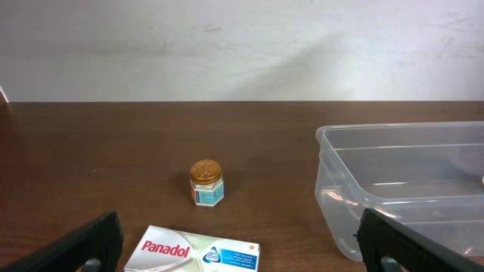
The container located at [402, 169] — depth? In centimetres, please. 35 centimetres
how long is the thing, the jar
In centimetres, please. 6 centimetres
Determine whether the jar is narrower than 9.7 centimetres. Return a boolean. True
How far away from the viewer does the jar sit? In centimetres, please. 31 centimetres
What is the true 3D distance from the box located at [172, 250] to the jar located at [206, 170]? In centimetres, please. 10 centimetres
